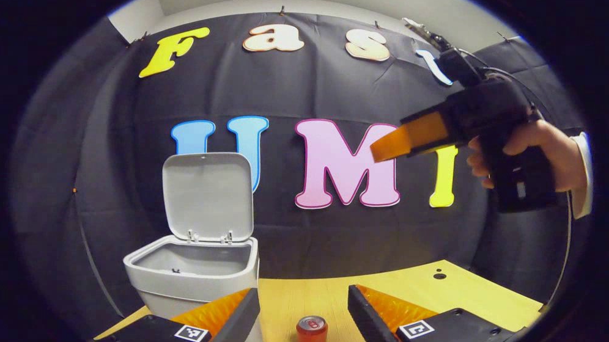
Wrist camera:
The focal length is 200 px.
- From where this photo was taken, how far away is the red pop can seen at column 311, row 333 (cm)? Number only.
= 23.2
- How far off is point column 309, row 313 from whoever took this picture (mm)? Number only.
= 413
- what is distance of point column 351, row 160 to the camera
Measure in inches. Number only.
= 23.6
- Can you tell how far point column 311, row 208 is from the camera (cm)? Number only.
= 59.3
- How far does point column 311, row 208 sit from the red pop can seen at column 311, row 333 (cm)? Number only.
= 40.9
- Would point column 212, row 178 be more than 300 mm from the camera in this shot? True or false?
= True
